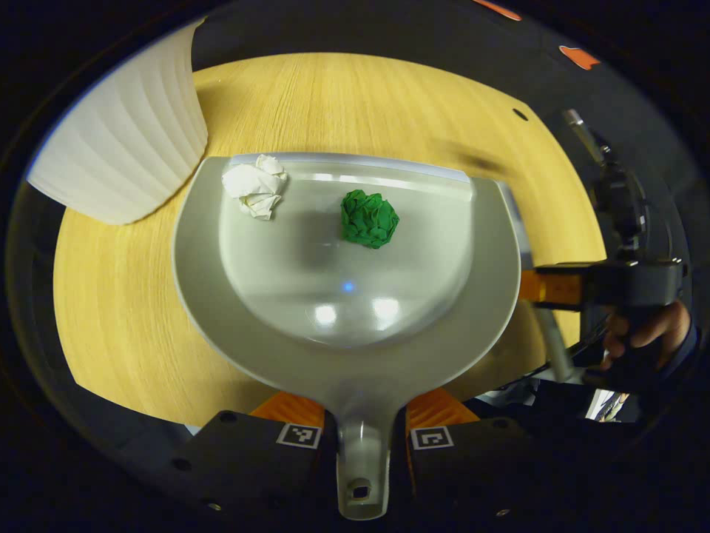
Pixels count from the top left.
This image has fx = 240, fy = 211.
how much farther is the surface at 231,223 compared to the surface at 448,408
Answer in cm. Answer in JSON.
Answer:
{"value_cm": 5.0}
What's the camera's distance to the surface at 262,257 in cm? Answer in JSON.
Answer:
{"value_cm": 12.8}
The surface at 444,214: less than 40 centimetres from camera? Answer in JSON.
Answer:
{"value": true}
At what distance from the camera does the surface at 330,188 appear in cm? Answer in JSON.
Answer:
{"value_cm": 13.3}
How far back from the lens is the surface at 291,275 in cm? Answer in JSON.
Answer:
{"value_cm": 12.9}
